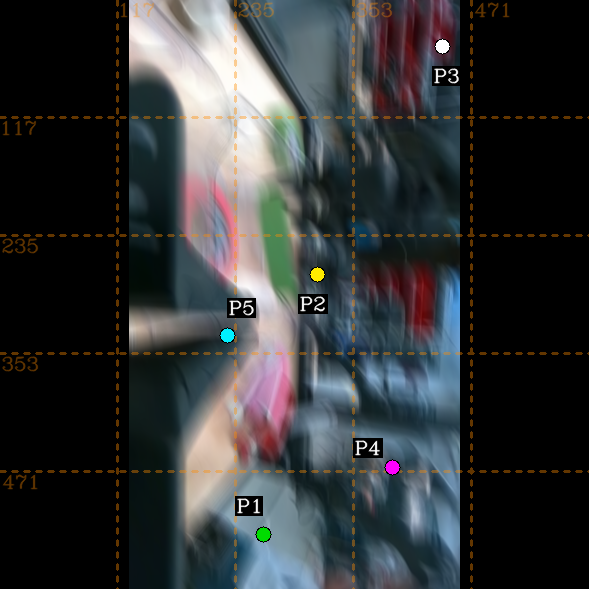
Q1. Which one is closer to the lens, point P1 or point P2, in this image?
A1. point P2

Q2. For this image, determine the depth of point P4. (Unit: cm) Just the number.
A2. 370.1

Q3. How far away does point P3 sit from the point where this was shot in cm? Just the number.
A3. 307.5

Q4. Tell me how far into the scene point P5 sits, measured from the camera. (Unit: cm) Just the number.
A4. 8.6

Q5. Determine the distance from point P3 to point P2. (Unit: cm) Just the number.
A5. 376.9

